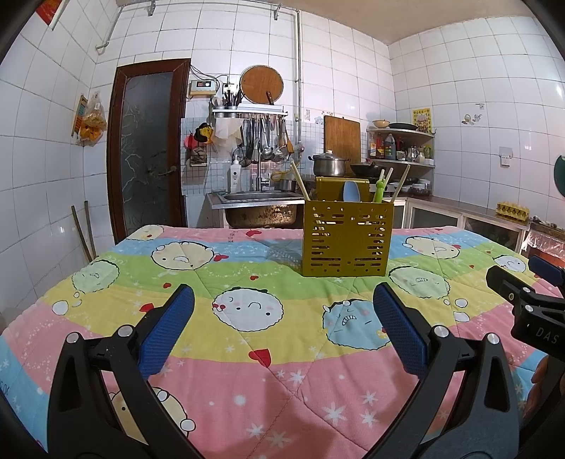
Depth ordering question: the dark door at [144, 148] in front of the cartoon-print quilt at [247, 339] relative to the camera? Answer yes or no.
no
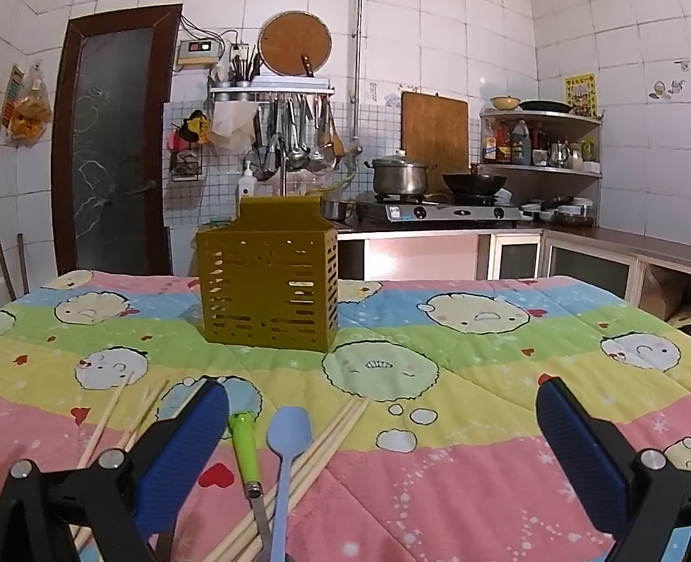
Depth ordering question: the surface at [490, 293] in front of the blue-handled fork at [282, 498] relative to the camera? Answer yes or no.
no
